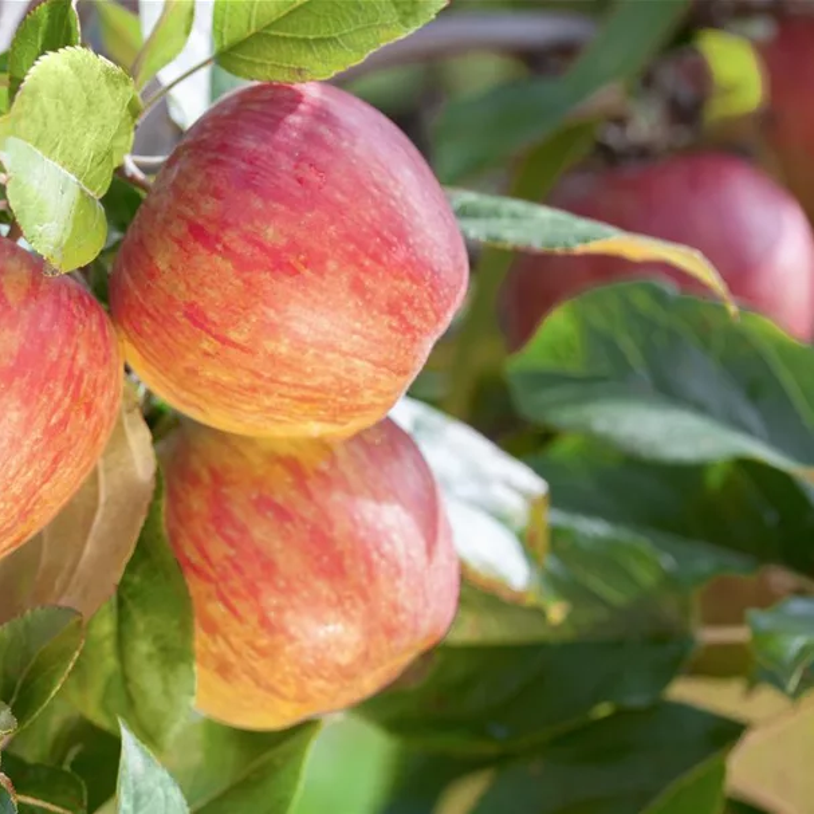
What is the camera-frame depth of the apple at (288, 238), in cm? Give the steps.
Edge pixels: (109, 277), (468, 277)
Physical span across the view ~ 6.9 cm
Apparent span = 468 - 109 = 359 px
Focal length ~ 3830 px
Distance = focal length * physical span / apparent span = 3830 * 6.9 / 359 = 73.6 cm
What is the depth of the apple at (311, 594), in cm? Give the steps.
Edge pixels: (284, 440), (284, 729)
Physical span across the view ~ 5.9 cm
Apparent span = 729 - 440 = 289 px
Distance = focal length * physical span / apparent span = 3830 * 5.9 / 289 = 78.2 cm
